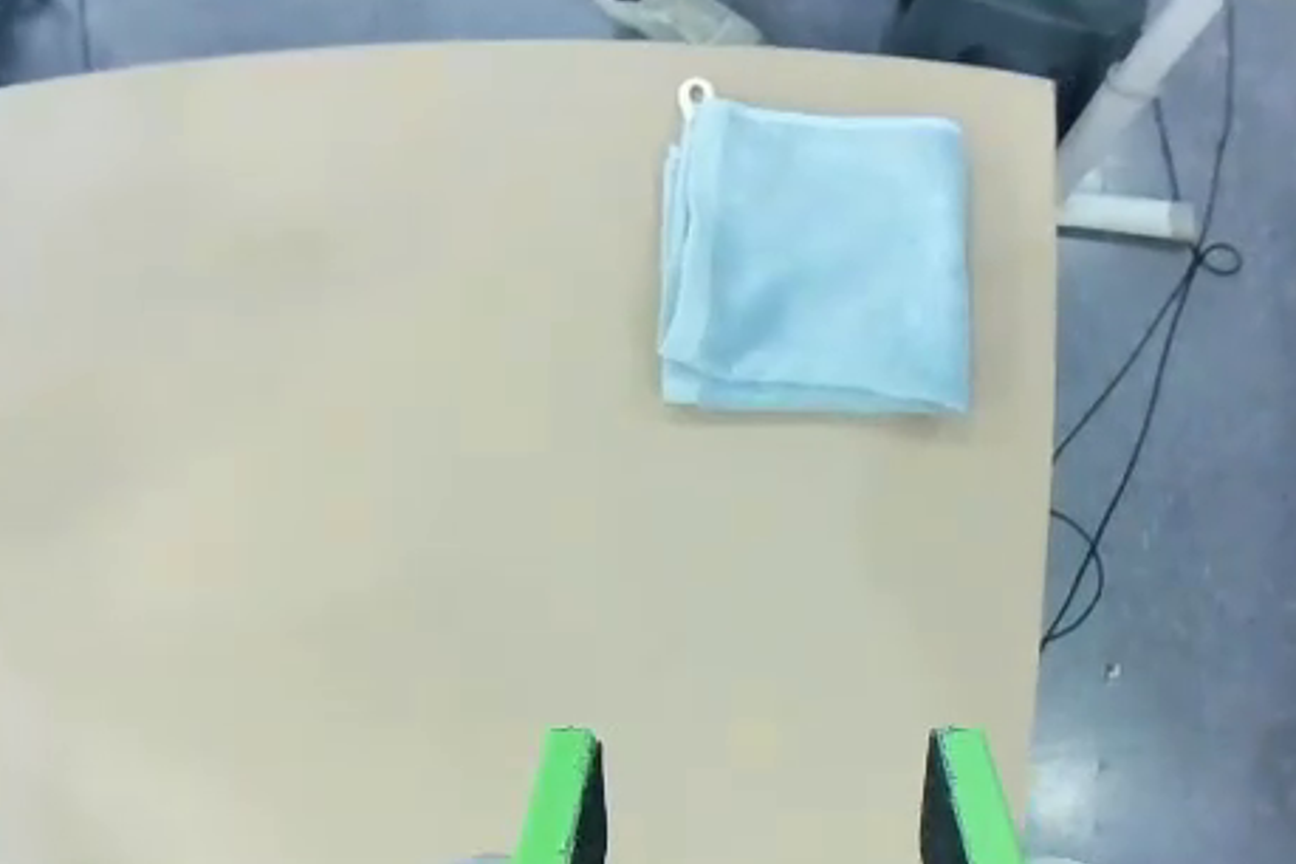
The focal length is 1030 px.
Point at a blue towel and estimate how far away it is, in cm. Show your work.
Pixel: (817, 230)
Edges: (664, 252), (963, 262)
Size in pixels = √((963 − 664)² + (262 − 252)²) = 299 px
Physical size ≈ 17.1 cm
Distance from the camera = focal length × physical size / size in pixels = 1030 × 17.1 / 299 = 58.9 cm
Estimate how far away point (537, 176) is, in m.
0.595
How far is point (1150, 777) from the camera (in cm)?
144.7
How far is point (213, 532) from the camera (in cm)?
58.7
